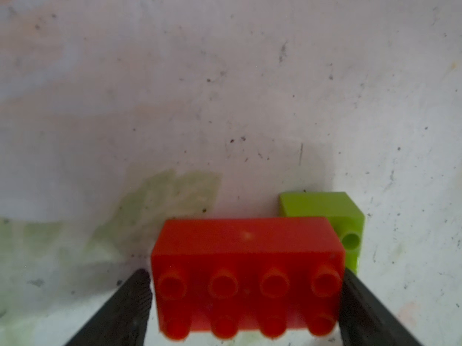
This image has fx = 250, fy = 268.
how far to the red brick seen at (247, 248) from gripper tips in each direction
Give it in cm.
0.1 cm right, 1.9 cm up, 0.3 cm back
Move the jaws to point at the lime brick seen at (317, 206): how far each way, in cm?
3.3 cm right, 1.2 cm up
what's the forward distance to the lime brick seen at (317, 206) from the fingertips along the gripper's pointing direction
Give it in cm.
2.5 cm
